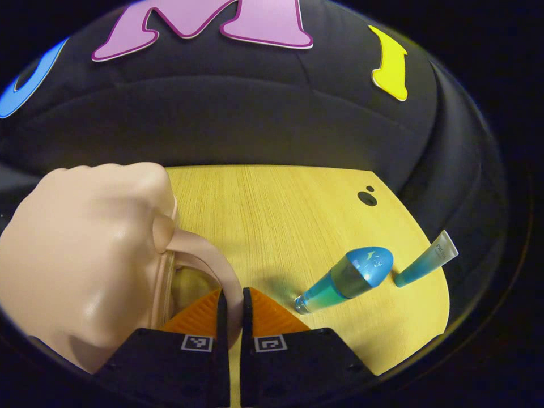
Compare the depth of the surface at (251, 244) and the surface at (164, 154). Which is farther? the surface at (164, 154)
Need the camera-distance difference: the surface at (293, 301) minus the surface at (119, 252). approximately 4.7 inches
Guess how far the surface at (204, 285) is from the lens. approximately 7.8 inches
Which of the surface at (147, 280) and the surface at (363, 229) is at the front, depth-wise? the surface at (147, 280)
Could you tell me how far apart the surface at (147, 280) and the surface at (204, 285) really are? approximately 4.1 inches
